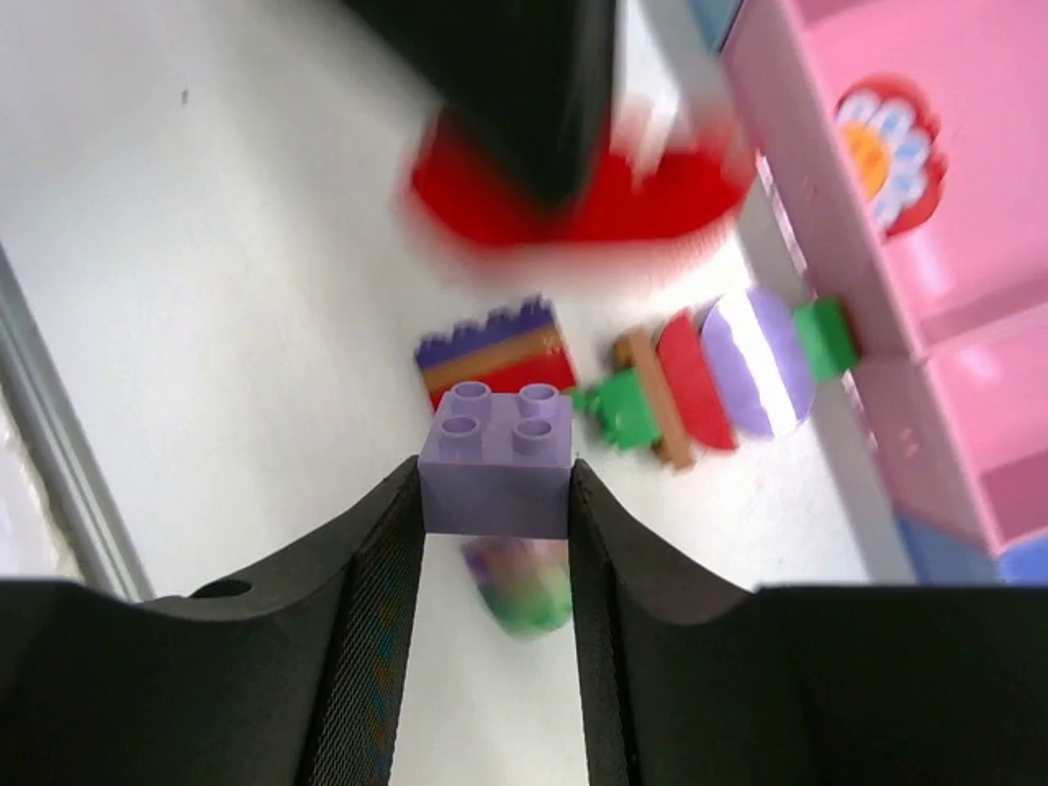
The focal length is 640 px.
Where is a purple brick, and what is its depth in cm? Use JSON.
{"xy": [496, 451], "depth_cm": 13.4}
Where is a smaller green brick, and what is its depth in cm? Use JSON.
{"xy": [821, 323], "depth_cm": 26.4}
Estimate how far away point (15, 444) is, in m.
0.327
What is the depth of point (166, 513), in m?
0.324
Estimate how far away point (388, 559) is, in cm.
10.1
